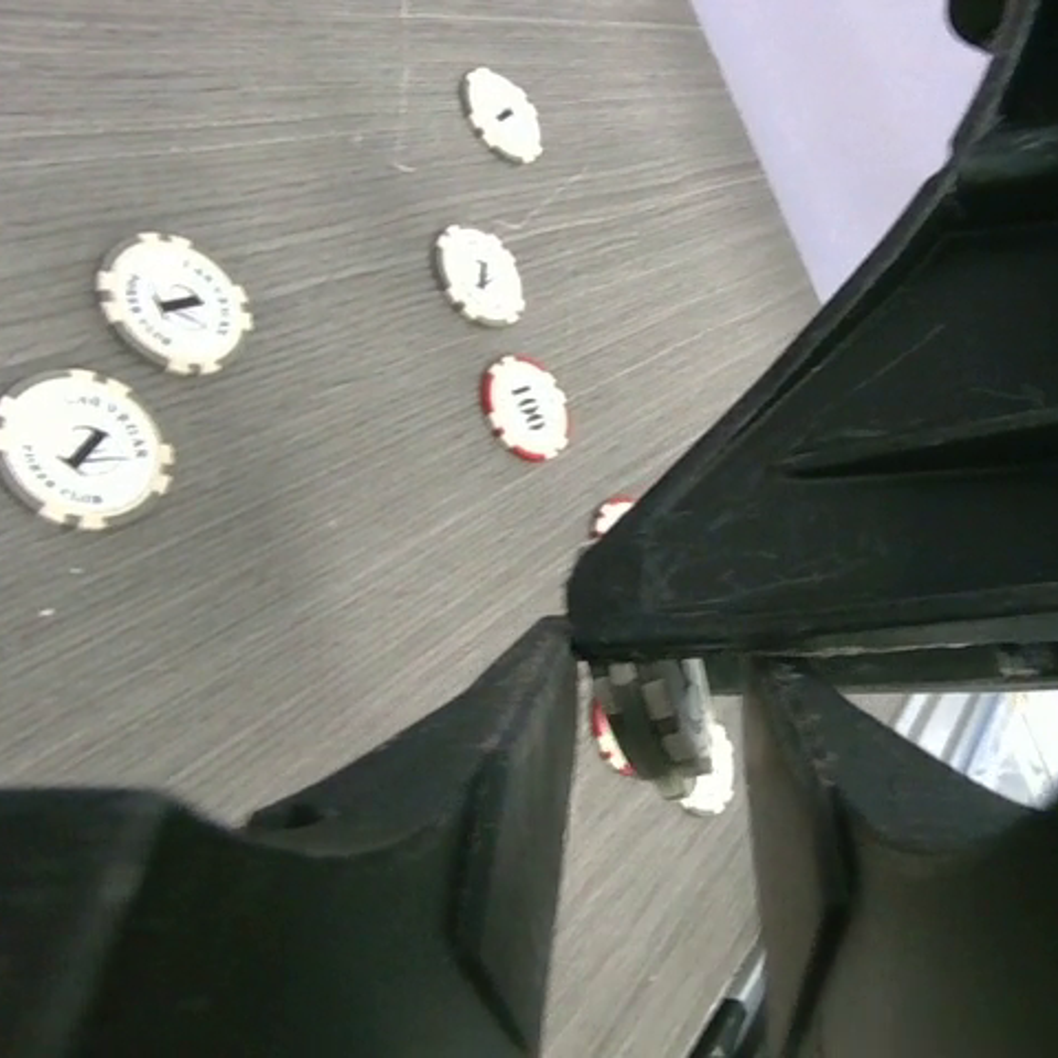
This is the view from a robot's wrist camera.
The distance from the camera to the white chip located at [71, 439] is 22.5 centimeters.
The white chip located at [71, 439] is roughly 3.6 centimeters across.
